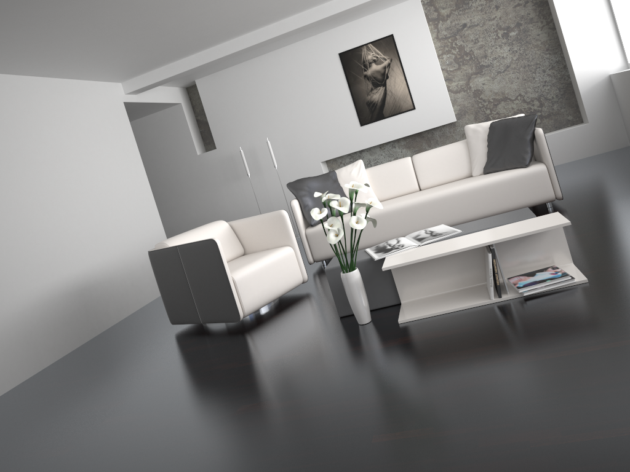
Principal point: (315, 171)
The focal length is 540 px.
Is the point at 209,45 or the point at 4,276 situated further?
the point at 209,45

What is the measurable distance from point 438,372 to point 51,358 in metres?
3.54

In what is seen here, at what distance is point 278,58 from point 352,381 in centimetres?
556

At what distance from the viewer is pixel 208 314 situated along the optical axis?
12.9 feet

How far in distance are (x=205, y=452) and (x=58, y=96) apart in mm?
4302

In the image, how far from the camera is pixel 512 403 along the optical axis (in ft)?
6.02

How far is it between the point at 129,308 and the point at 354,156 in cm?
352

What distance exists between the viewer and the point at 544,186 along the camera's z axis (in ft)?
14.4

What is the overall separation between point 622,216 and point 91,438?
11.3 ft

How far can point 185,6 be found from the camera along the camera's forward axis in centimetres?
452

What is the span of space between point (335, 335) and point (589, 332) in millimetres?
1333

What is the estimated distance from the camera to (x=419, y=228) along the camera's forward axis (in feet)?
15.3

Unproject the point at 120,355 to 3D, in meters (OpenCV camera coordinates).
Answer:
(-1.45, 1.37, 4.03)

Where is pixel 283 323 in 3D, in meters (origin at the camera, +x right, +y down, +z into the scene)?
(-0.20, 1.00, 3.56)

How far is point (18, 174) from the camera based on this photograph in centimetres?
465

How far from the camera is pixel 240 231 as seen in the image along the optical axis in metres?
4.58

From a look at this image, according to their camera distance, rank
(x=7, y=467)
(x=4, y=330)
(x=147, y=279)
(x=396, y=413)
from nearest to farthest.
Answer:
(x=396, y=413), (x=7, y=467), (x=4, y=330), (x=147, y=279)

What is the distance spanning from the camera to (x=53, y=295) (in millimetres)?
4635

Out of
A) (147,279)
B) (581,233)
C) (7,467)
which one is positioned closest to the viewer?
(7,467)

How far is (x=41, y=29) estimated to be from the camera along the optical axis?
405 cm

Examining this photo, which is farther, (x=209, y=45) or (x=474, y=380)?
(x=209, y=45)

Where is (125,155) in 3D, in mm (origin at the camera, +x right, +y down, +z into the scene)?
(-2154, -174, 6167)

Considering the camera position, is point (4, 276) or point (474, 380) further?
point (4, 276)
